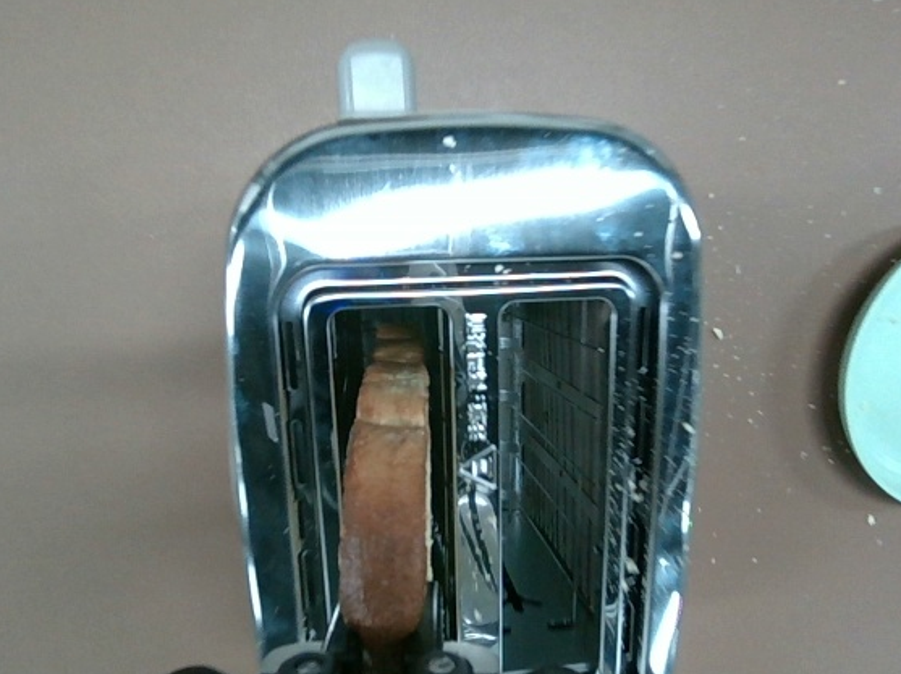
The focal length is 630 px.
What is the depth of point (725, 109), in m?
0.37
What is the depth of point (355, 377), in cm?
19.5
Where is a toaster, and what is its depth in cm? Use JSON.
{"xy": [529, 240], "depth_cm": 18.5}
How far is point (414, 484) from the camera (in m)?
0.13
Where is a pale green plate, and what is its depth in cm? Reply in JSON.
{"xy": [893, 356], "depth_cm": 40.7}
